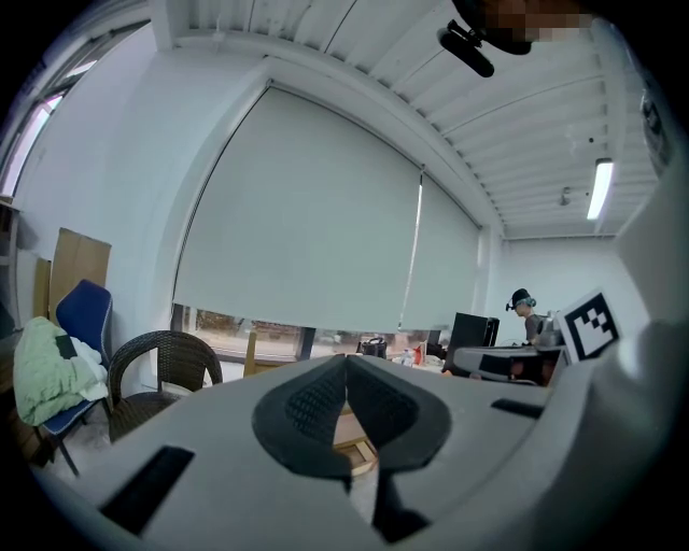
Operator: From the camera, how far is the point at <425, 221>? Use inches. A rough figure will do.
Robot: 64in
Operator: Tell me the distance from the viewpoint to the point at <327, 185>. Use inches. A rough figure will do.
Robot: 43in
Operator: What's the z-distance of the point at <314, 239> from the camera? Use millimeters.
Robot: 1075mm
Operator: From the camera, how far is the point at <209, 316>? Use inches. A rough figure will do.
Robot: 40in
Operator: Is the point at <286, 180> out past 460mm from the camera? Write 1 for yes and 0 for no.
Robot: 1
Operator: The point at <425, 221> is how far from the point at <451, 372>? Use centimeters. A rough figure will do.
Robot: 172cm
